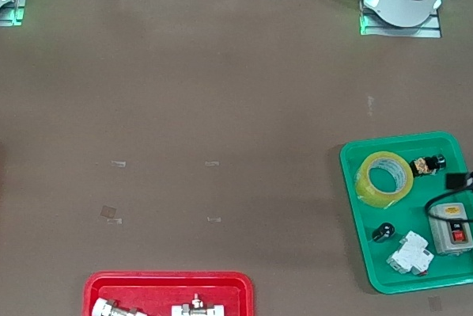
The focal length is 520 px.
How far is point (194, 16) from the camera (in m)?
1.26
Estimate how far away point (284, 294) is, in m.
1.05
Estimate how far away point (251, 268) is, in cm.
107.4
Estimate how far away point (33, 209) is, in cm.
111.3
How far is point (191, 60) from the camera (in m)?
1.23
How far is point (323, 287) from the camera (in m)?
1.06
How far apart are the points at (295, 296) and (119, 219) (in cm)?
40.0
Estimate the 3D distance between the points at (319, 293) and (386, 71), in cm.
55.4
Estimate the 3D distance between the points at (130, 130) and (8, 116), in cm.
28.4
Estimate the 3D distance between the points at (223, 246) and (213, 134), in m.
0.26
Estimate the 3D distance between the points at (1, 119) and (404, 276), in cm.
94.5
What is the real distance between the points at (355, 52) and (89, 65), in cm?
63.7
